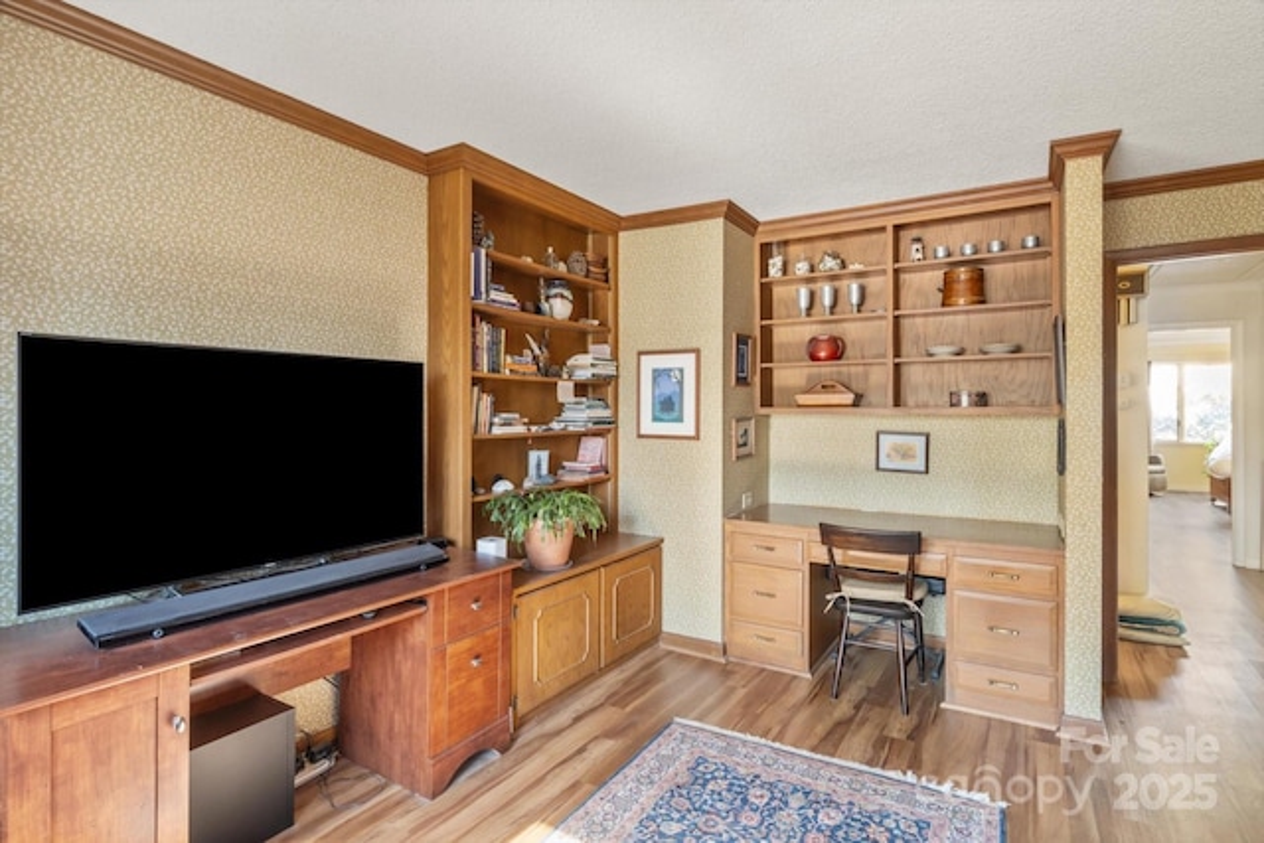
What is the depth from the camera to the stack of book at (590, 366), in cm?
383.2
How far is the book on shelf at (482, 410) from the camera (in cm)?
314.5
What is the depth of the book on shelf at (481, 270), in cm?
305.1
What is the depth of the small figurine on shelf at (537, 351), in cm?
361.1
